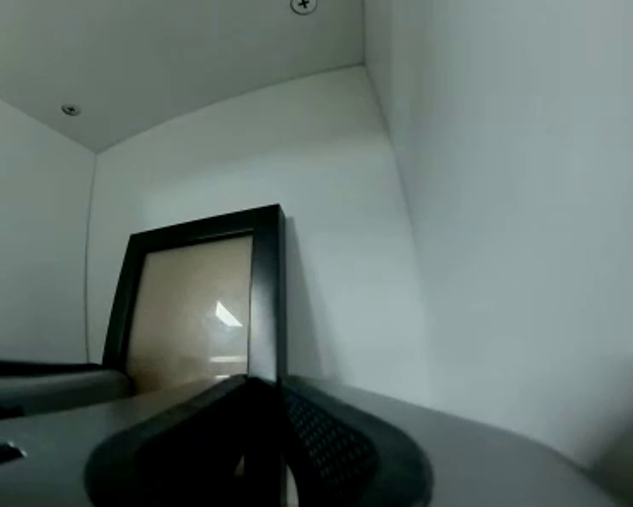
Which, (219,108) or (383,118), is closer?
(383,118)

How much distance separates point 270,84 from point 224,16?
6.1 centimetres

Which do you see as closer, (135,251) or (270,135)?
(135,251)

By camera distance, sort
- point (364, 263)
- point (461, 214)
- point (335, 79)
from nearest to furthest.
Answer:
point (461, 214)
point (364, 263)
point (335, 79)

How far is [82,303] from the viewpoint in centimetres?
16.1

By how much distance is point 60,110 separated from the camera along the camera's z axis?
121mm

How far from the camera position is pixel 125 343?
0.388 feet

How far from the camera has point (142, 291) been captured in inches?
5.04

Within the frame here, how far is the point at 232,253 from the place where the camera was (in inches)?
5.14

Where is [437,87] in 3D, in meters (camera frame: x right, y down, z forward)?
(0.043, -0.055, 0.077)

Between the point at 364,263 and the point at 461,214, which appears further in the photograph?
the point at 364,263

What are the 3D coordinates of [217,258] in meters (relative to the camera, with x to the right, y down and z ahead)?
(-0.052, 0.003, 0.130)

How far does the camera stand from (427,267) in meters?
0.122

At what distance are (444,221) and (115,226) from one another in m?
0.223

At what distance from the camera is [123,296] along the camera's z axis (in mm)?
126

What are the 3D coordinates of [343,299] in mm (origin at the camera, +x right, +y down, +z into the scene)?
(15, 24, 137)

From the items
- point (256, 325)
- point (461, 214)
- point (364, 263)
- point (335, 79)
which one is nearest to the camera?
point (461, 214)

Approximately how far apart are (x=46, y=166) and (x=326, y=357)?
0.254 metres

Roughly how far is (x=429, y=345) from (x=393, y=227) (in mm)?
64

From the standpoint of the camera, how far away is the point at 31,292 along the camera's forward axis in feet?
0.381

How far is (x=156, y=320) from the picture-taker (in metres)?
0.122

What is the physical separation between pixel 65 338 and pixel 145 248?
11.6cm

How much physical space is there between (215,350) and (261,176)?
106mm
